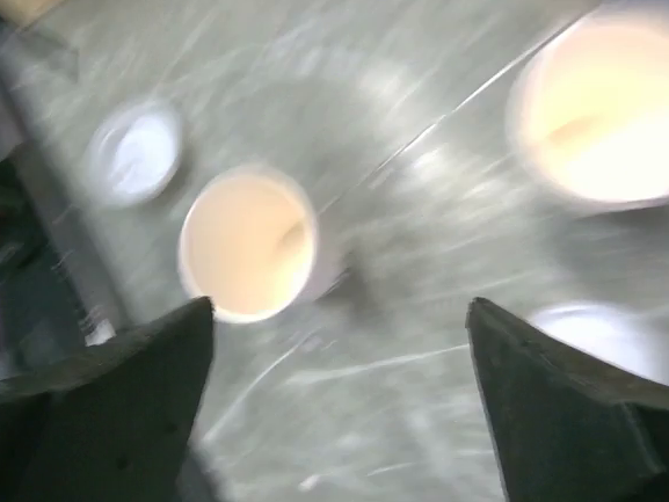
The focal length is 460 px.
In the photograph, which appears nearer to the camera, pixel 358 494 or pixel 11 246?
pixel 358 494

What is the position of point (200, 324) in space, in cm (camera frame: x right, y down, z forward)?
(-4.0, 2.2, 13.8)

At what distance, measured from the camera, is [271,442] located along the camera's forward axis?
0.371 metres

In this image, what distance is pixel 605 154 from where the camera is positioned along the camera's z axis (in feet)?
0.646

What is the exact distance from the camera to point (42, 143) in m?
0.491

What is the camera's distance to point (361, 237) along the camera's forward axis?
0.361 m

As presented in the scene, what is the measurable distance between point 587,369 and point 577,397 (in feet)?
0.039

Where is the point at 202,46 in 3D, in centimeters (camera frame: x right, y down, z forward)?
(-12.3, -19.0, 43.0)

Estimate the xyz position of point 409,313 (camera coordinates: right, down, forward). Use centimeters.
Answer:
(5.7, 4.7, 34.2)

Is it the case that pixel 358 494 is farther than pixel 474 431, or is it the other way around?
pixel 358 494

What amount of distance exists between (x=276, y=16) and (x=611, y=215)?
32.0 cm

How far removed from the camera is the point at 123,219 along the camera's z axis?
0.444m

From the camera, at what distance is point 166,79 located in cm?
44.1

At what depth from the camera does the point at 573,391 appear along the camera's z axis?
7.6cm

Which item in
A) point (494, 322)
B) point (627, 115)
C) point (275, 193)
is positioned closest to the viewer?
point (494, 322)

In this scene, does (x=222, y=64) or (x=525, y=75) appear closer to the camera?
(x=525, y=75)

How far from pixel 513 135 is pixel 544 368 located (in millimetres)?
277

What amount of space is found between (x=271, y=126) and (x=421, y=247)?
168 millimetres

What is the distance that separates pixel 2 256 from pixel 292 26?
378 mm

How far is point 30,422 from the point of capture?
69 mm

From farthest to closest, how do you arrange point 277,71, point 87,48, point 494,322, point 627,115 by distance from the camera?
point 87,48, point 277,71, point 627,115, point 494,322

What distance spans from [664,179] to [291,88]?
0.967 feet

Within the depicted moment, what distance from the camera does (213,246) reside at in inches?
11.71
